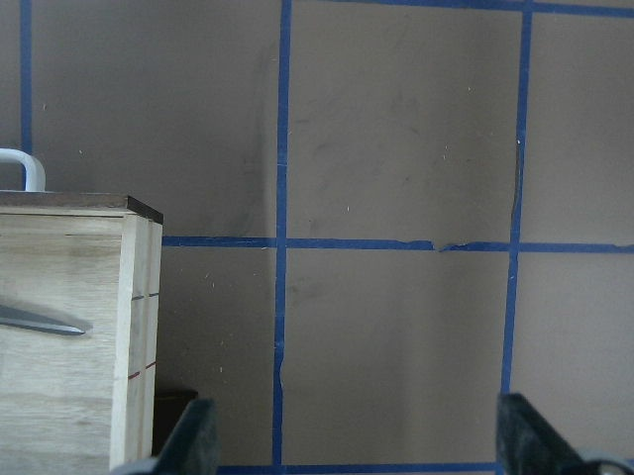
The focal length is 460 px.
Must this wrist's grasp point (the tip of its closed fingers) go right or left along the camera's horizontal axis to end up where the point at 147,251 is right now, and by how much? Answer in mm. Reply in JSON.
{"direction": "left", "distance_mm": 135}

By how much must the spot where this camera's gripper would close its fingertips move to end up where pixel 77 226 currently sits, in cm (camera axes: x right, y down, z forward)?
(-18.2, -6.7, 16.4)

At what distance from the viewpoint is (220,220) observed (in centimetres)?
45.3

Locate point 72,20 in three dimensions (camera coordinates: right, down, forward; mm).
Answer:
(-230, -205, 428)

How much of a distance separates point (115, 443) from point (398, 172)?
13.06 inches

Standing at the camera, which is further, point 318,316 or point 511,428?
point 318,316

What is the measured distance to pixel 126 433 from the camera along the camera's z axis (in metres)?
0.299

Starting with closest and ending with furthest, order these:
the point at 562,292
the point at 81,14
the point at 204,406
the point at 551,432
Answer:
the point at 551,432 → the point at 204,406 → the point at 81,14 → the point at 562,292

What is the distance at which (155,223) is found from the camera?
0.346m

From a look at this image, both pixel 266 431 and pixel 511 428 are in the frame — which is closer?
pixel 511 428

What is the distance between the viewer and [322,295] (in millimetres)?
464

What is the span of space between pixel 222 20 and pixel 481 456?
51.7 cm

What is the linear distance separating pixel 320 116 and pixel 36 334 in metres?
0.306

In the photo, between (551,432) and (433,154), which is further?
(433,154)

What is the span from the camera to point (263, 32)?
438 mm

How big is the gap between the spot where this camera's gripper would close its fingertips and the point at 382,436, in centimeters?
35.8

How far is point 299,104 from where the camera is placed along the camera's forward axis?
0.446 meters

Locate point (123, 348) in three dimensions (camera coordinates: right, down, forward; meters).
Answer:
(-0.127, 0.071, 0.299)

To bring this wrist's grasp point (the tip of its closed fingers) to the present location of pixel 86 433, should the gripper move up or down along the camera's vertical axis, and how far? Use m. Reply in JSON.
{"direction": "down", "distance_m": 0.087}

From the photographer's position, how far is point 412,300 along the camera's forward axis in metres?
0.470

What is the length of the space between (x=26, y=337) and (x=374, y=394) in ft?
1.050

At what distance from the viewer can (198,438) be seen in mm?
125

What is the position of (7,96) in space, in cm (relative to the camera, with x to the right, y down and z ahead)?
(-29.4, -13.5, 43.2)

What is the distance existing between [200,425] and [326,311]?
0.341 m

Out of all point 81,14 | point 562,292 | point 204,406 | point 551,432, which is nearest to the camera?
point 551,432

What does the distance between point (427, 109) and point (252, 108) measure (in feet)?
0.563

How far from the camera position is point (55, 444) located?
0.338m
